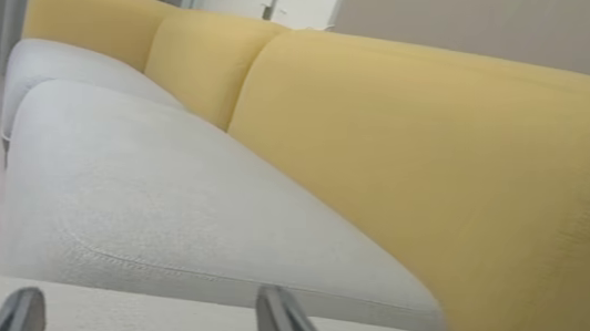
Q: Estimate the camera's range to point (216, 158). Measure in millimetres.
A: 1020 millimetres
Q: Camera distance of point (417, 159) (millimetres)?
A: 998 millimetres
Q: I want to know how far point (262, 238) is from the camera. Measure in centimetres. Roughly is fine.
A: 69 centimetres
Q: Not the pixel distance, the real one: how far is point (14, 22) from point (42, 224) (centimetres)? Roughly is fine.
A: 303 centimetres
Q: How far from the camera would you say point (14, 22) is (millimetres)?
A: 3122 millimetres
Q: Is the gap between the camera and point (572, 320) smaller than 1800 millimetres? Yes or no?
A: yes
